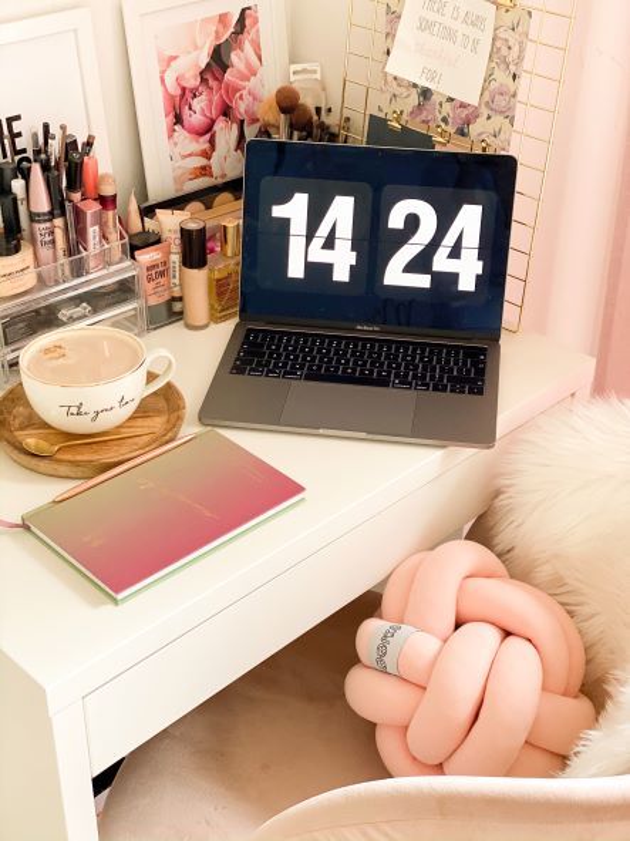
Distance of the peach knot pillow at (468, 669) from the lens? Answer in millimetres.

1549 mm or so.

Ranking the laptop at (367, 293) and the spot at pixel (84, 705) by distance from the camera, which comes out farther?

That would be the laptop at (367, 293).

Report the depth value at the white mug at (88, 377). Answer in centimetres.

Depth: 166.4 cm.

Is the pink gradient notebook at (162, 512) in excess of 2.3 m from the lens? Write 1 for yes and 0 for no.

0

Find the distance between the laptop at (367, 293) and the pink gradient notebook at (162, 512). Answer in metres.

Around 0.407 m.

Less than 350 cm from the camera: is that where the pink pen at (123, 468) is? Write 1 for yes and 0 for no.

1

